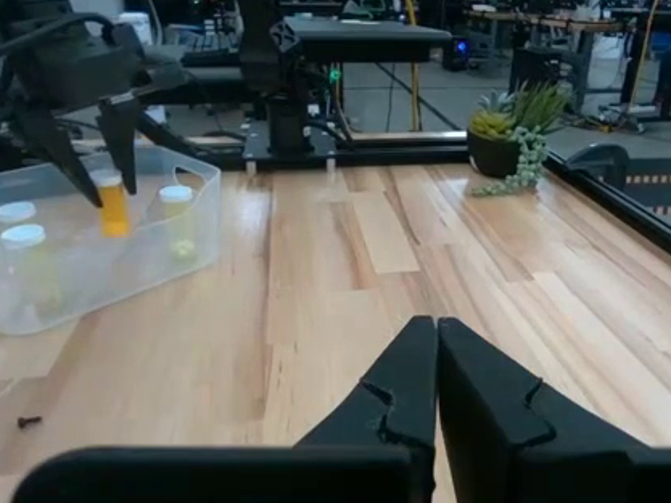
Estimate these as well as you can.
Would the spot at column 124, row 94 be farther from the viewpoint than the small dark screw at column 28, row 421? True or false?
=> True
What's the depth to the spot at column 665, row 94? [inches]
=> 163.0in
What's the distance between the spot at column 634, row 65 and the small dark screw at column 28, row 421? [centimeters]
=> 504.2cm
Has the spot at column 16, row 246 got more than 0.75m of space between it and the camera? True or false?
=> False
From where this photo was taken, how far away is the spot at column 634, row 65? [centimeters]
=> 417.9cm
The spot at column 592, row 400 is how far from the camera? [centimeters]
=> 30.8cm
